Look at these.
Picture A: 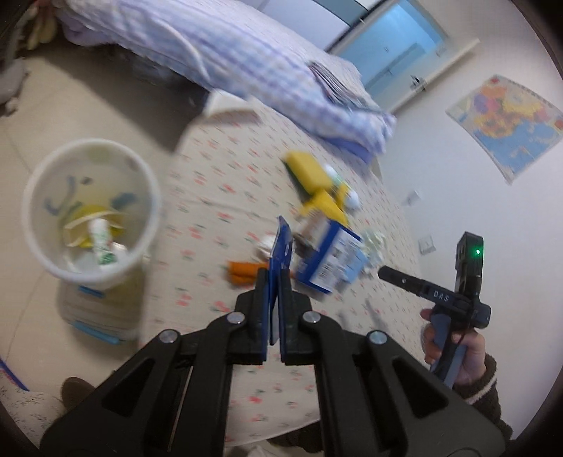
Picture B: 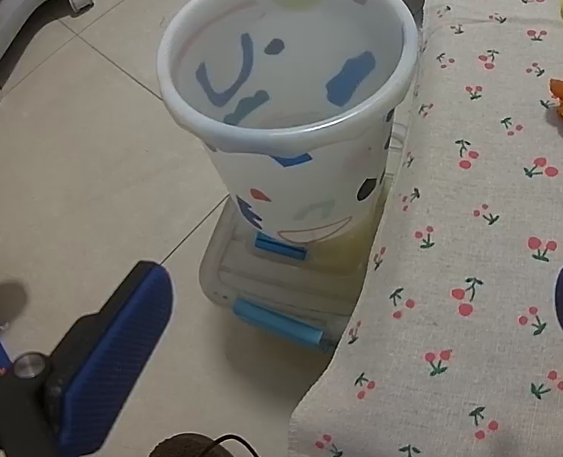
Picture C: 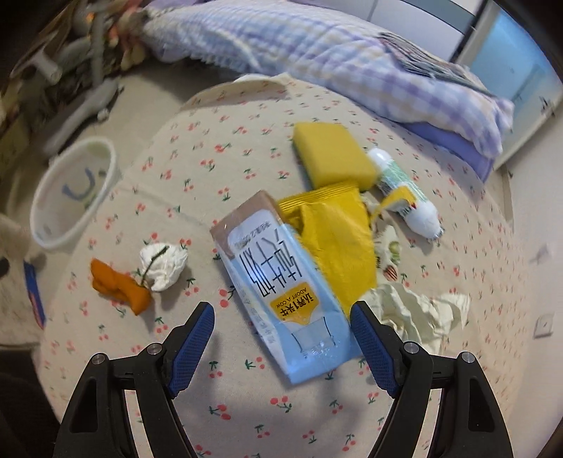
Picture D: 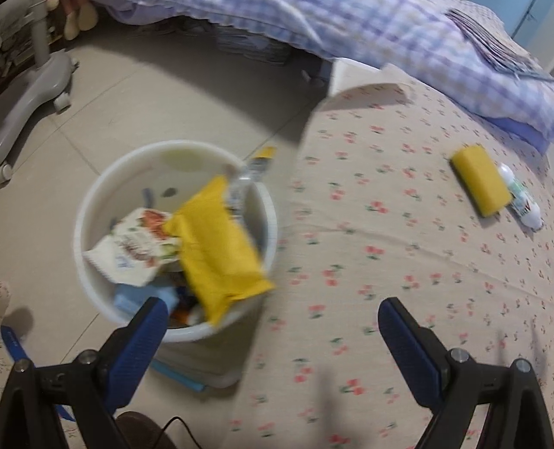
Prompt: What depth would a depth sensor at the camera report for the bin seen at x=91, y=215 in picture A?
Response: 259 millimetres, roughly.

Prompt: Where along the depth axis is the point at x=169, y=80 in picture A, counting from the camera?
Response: Approximately 711 millimetres.

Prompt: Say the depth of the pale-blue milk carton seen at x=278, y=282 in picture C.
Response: It's about 126 millimetres away.

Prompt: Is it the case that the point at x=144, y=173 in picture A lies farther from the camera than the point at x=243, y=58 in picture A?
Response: No.

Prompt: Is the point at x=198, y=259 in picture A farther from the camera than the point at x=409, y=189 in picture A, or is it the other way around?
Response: Probably the point at x=409, y=189 in picture A.

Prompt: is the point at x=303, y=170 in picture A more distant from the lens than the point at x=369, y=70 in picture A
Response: No.

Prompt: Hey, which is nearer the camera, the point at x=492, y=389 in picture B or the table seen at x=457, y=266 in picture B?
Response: That's the point at x=492, y=389 in picture B.

